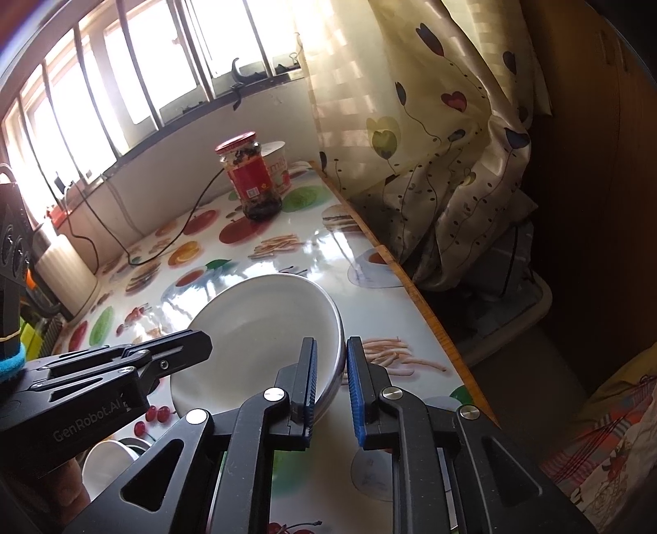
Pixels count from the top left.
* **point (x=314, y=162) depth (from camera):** 55 cm.
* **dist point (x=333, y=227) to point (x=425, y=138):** 24 cm.
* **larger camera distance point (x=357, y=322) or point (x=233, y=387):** Point (x=357, y=322).
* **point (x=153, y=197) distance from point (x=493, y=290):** 84 cm.
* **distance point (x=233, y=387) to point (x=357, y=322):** 11 cm.
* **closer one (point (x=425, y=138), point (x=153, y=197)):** Point (x=425, y=138).
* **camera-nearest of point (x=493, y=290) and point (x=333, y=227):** Point (x=333, y=227).
